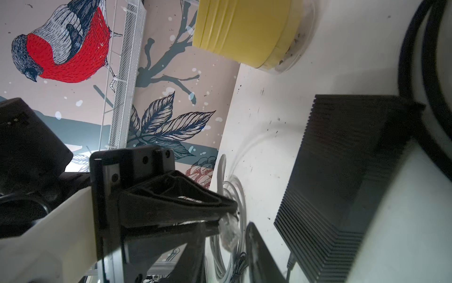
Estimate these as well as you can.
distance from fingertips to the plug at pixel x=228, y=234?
It's 0.2 inches.
